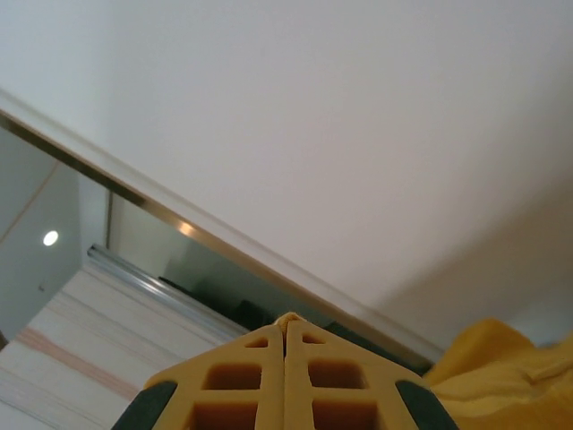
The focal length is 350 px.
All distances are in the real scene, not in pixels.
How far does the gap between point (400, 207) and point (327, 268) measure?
25.3 centimetres

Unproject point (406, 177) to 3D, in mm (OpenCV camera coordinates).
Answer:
(200, -58, 580)

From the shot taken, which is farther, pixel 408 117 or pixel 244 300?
pixel 244 300

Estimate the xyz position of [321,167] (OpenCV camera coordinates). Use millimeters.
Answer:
(66, -79, 622)

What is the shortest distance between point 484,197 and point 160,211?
2.240 ft

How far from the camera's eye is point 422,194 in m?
0.591

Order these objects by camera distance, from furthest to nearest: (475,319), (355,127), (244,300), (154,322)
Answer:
(244,300), (154,322), (475,319), (355,127)

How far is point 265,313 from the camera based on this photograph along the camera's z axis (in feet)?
12.073

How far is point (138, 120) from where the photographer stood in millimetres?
693

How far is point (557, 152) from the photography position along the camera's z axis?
47.5 cm

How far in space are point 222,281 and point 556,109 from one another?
11.452ft

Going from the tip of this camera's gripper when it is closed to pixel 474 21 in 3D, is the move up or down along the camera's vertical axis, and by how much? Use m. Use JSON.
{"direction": "up", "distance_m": 0.258}

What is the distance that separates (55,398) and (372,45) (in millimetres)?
930

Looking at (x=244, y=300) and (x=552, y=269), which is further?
(x=244, y=300)

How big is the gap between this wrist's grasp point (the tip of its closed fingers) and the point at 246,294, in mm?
3681

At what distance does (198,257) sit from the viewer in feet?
11.830

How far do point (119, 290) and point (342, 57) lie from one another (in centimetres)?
81.0

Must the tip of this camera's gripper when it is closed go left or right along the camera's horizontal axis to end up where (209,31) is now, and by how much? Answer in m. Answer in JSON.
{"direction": "left", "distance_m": 0.112}

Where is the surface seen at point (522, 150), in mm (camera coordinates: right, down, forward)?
(332, -88, 488)

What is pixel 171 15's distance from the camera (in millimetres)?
525

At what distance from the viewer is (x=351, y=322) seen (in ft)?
3.000

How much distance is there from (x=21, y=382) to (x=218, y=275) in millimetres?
2910

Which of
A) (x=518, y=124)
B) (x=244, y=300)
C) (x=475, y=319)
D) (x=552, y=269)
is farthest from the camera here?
(x=244, y=300)

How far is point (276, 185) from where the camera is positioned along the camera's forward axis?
2.257 feet

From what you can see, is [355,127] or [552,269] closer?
[355,127]

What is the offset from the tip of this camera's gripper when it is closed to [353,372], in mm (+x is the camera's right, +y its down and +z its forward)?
(13, -1, -22)

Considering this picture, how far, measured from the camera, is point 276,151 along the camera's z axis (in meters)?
0.632
